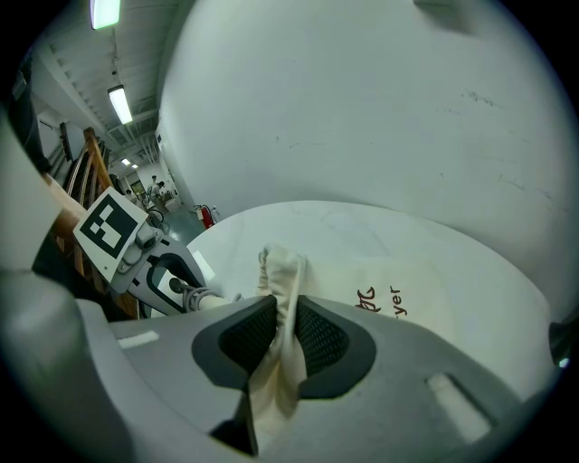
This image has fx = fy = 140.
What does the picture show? A wide-angle view of a gripper pinching cream-colored cloth at a white table in an indoor workspace.
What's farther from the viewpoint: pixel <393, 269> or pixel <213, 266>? Pixel <213, 266> is more distant.
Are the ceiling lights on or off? On
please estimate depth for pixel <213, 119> 0.622 metres, roughly.
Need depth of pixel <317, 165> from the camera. It's roughly 0.415 metres from the lens.
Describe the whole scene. A gripper with dark, textured finger pads holds a piece of cream-colored fabric over a rounded white table against a pale wall. Some dark red writing is visible on the cloth lying on the table. On the left, another device carries a black-and-white square marker, and a long room with ceiling lights stretches into the background.
